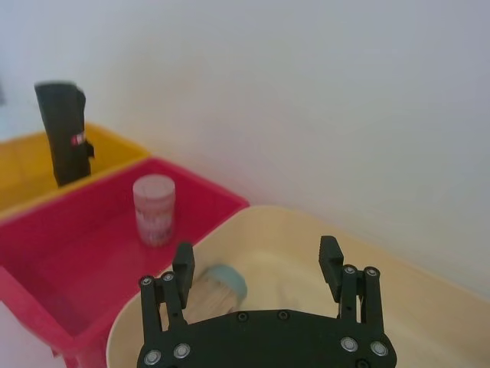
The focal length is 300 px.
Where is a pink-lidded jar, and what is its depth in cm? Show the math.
Pixel: (154, 191)
Edges: (153, 174), (153, 246)
Apparent span = 246 − 174 = 72 px
Actual span ≈ 9.0 cm
Distance = focal length × actual span / apparent span = 300 × 9.0 / 72 = 37.5 cm
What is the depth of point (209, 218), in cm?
41.1
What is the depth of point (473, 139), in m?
0.291
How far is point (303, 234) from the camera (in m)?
0.368
